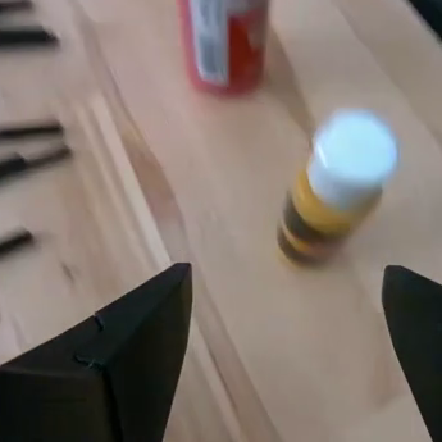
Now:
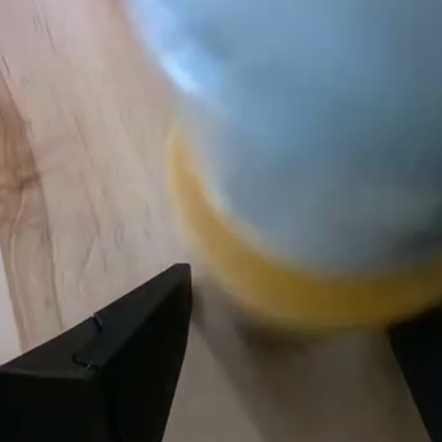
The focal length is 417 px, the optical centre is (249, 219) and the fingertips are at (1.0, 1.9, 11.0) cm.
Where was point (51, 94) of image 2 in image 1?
[173, 150]
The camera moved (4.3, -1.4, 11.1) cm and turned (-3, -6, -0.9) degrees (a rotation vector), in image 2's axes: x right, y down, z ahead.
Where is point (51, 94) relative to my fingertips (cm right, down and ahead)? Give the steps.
In image 1: (173, 150)
Lens distortion: small
With the camera's turn undone = (173, 150) rotated by (3, 6, 0.9) degrees = (218, 128)
Disparity in x = 218 - 51 = 167 px
Pixels from centre = 218 - 249 = -31 px
Depth = (focal length · move right - pixels from centre · move ahead) / disparity = (417 · 4.3 - (-31) · 11.1) / 167 = (1793.1 - (-344.1)) / 167 = 2137.2 / 167 = 12.8 cm
Right of the camera = (x - centre x) · depth / focal length = (51 - 249) · 12.8 / 417 = -6.1 cm
Down from the camera = (y - centre y) · depth / focal length = (94 - 219) · 12.8 / 417 = -3.8 cm
From the fingertips = (right, down, depth) - fingertips = (-6.1, -3.8, 12.8) - (1.0, 1.9, 11.0) = (-7.1, -5.7, 1.8) cm
Would closing now pinch that exact spot? no
